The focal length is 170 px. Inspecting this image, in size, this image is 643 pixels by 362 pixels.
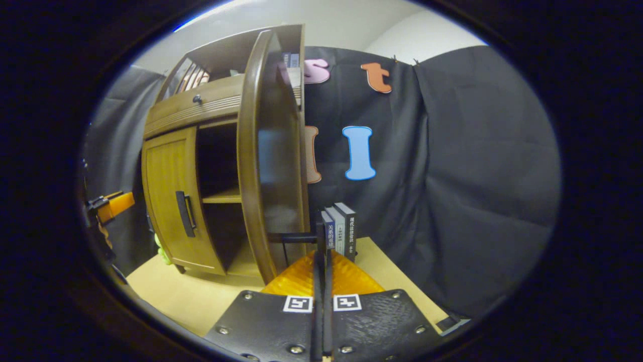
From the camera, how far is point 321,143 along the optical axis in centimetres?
76.7

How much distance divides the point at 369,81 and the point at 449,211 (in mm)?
918

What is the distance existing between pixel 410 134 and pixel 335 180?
0.52 m

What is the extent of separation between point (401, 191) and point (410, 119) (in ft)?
1.57

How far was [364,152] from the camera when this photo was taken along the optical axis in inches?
30.90

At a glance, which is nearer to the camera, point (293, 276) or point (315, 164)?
point (293, 276)

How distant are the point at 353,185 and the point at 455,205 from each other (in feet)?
1.84

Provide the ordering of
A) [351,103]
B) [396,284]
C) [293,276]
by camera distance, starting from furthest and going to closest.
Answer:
1. [351,103]
2. [396,284]
3. [293,276]

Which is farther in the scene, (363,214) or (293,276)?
(363,214)

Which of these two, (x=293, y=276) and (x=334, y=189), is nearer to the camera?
(x=293, y=276)

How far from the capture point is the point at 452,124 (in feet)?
1.81

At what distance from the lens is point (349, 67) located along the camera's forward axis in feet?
2.25

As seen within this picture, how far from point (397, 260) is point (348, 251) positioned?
62.6 centimetres

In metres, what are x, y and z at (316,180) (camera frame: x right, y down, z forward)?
(-0.028, -0.024, 0.802)

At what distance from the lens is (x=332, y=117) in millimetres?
742

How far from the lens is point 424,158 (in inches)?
31.40

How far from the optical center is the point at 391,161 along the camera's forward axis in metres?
0.81

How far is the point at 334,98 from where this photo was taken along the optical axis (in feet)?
2.36

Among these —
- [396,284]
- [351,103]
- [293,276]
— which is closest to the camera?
[293,276]

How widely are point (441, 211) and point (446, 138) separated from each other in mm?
446

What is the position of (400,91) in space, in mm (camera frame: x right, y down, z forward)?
(475, -645, 740)

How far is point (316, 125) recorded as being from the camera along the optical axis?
2.453 ft

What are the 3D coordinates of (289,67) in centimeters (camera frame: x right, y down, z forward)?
(-10.7, -43.2, 38.1)
